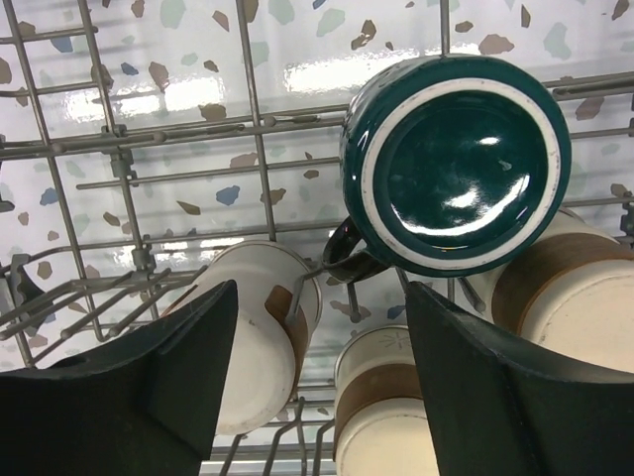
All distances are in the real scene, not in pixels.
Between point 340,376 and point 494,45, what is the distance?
225 mm

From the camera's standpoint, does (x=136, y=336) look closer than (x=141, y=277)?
Yes

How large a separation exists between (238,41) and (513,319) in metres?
0.23

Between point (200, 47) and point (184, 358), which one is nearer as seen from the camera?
point (184, 358)

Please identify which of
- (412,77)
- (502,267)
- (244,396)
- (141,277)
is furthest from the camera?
(141,277)

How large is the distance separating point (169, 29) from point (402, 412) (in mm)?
263

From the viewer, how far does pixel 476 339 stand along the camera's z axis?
0.09m

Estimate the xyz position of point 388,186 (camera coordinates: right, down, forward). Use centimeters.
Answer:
(2.3, -2.1, 14.1)

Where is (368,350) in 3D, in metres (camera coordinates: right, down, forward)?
(0.026, 0.063, 0.231)

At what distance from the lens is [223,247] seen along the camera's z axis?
0.29 metres

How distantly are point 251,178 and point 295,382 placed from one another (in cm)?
15.2

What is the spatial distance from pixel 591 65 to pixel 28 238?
1.352 feet

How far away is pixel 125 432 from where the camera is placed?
0.07 metres

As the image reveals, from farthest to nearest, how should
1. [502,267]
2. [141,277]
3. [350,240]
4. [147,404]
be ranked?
[141,277] > [350,240] > [502,267] > [147,404]

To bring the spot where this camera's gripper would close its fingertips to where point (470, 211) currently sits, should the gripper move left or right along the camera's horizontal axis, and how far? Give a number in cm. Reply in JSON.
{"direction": "right", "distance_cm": 5.5}

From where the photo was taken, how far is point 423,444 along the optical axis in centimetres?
17.0

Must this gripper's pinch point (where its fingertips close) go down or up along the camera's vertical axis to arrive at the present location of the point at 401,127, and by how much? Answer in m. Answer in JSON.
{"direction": "up", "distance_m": 0.057}

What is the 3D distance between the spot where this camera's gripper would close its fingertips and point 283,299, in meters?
0.04

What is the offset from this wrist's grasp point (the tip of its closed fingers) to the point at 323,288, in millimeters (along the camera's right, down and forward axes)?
(0, 15, 143)

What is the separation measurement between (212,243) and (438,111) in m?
0.20

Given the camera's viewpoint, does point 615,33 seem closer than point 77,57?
Yes

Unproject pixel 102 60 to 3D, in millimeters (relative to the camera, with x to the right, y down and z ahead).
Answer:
(-148, -122, 256)

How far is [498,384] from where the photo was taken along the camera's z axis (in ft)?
0.23

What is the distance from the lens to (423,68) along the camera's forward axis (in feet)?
0.41

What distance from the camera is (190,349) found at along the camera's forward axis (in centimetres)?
9.7

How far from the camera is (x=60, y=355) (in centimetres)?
32.6

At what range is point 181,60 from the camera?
0.25 meters
